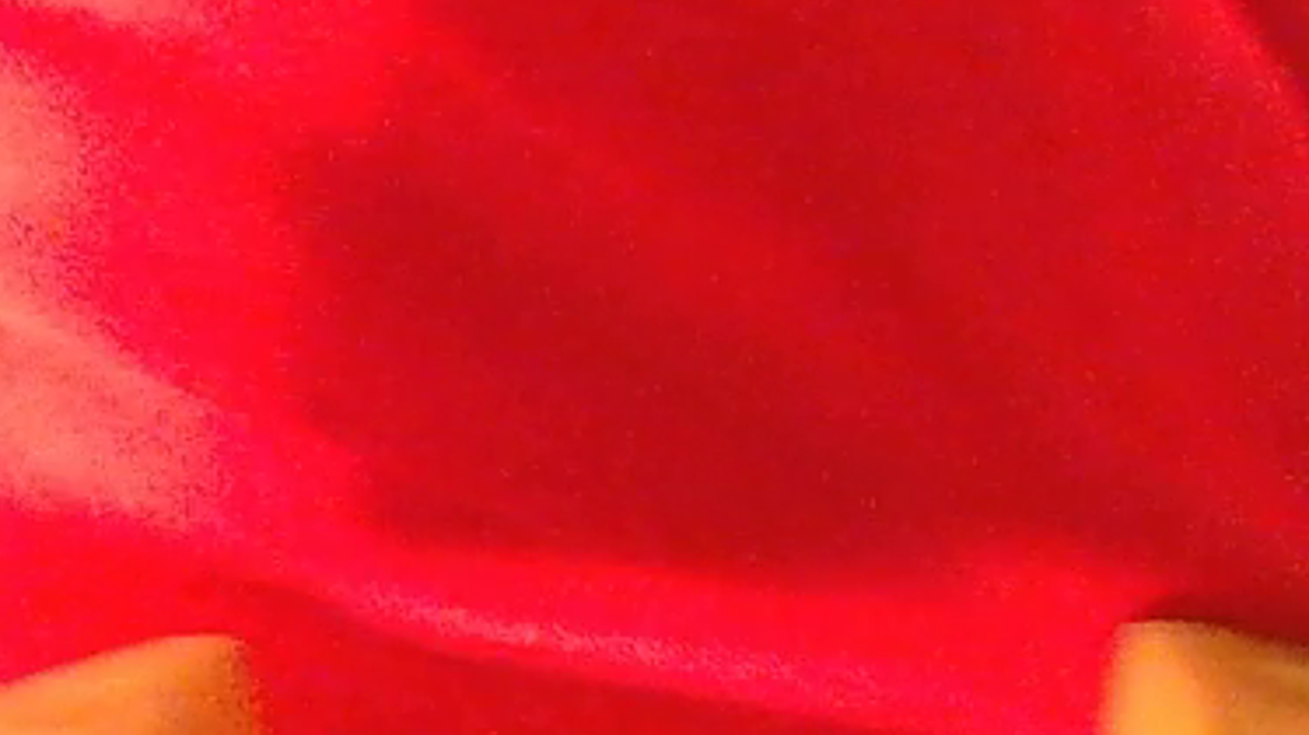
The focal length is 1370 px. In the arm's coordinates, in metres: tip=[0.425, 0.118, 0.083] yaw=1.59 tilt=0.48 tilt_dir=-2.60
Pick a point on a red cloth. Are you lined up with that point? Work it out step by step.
Red cloth: pixel (652, 50)
Where the gripper would land: (709, 667)
Error right in the image ~ -0.004 m
Error up in the image ~ 0.044 m
Image right, in the arm's axes = (cos(yaw), sin(yaw)) = (cos(1.59), sin(1.59)) = (-0.019, 1.000)
Image up, in the arm's axes = (-sin(yaw), cos(yaw)) = (-1.000, -0.019)
Move = error right * image right + error up * image up = -0.004 * (-0.019, 1.000) + 0.044 * (-1.000, -0.019) = (-0.044, -0.005) m
New position = tip + move = (0.425, 0.118) + (-0.044, -0.005) = (0.381, 0.113) m
Length of the move = sqrt((-0.044)**2 + (-0.005)**2) = 0.044 m
Lined up (within 0.02 m)? 0.044 >= 0.02, so no
